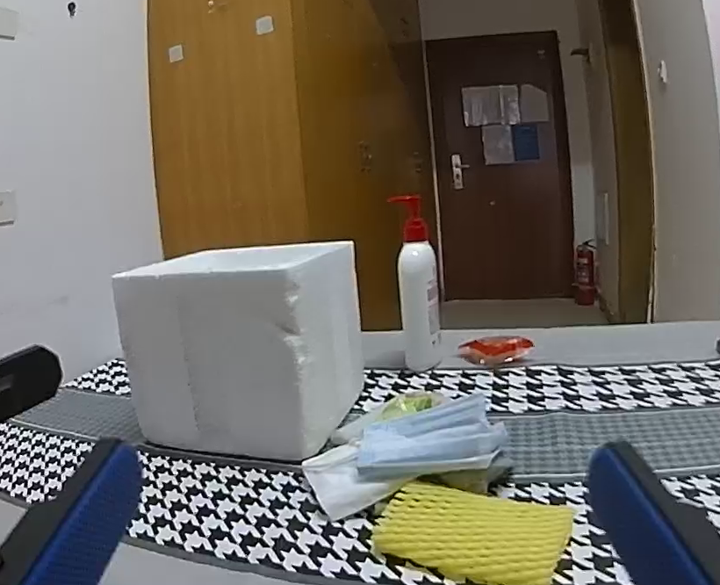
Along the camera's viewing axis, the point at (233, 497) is 0.378 meters out.
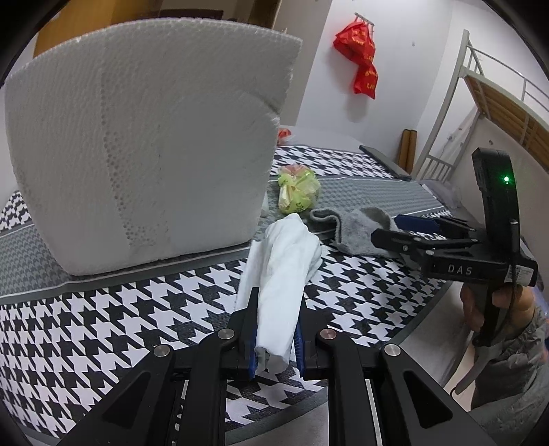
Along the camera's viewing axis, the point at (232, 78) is 0.081 meters out.
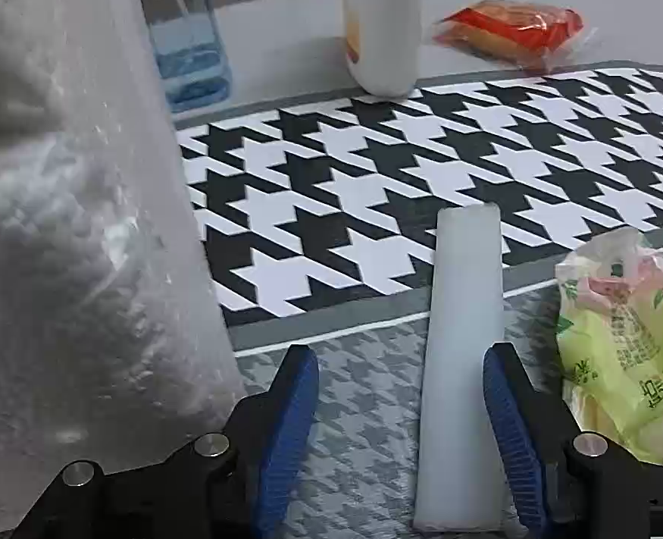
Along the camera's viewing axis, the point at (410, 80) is 0.213 meters out.
